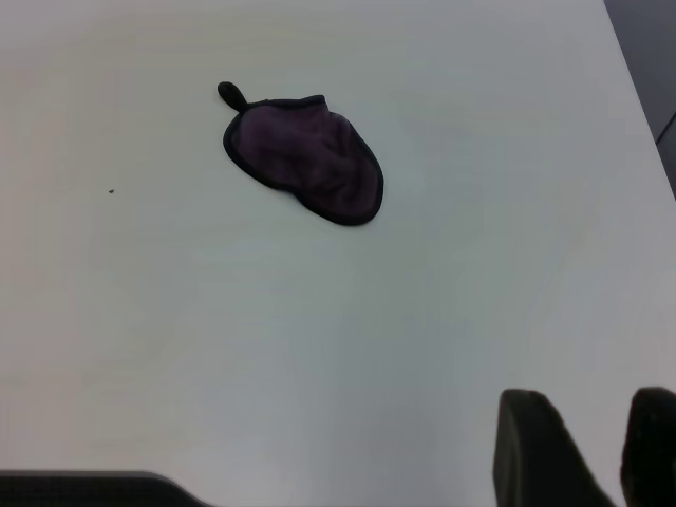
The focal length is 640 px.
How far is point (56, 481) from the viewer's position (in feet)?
1.47

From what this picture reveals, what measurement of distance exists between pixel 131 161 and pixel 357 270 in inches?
9.28

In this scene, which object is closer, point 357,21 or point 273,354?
point 273,354

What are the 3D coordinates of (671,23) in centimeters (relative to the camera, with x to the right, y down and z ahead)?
(40.2, -28.0, 76.8)

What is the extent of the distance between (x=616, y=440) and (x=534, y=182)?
0.25 metres

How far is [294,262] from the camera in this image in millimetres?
553

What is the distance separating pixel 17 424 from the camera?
46.8 cm

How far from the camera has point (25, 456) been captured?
45.6cm

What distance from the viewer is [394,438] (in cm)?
47.8

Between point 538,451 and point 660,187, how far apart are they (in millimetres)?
604

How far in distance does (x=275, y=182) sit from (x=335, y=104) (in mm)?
123

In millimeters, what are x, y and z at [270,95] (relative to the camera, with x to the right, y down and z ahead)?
(-62, -166, 655)

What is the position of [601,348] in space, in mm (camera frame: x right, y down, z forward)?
(220, 73, 529)

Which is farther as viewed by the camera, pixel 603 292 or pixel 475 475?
pixel 603 292

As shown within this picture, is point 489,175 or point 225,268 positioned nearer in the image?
point 225,268

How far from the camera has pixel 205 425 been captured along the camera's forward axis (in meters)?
0.47

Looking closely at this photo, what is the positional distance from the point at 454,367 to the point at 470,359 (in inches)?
0.59

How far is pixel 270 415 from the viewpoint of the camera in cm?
48.1

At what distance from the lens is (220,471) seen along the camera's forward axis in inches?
18.04

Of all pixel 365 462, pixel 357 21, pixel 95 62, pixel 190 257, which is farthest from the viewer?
pixel 357 21

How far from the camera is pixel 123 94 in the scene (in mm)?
642

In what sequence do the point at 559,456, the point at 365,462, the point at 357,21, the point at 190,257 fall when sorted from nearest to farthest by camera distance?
the point at 559,456
the point at 365,462
the point at 190,257
the point at 357,21

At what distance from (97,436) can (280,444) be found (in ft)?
0.43
